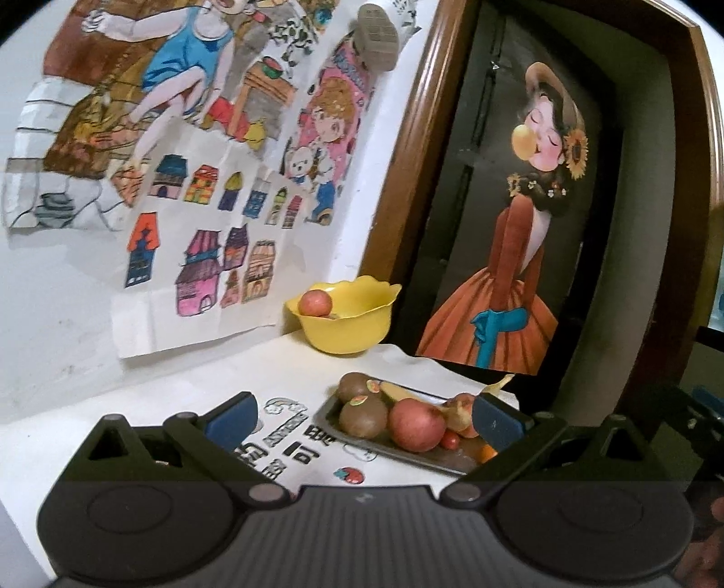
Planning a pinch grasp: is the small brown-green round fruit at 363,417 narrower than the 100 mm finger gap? Yes.
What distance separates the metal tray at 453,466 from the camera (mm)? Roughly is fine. 350 mm.
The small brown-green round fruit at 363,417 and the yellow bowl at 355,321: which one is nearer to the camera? The small brown-green round fruit.
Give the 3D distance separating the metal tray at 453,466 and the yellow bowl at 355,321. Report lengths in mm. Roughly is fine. 302 mm.
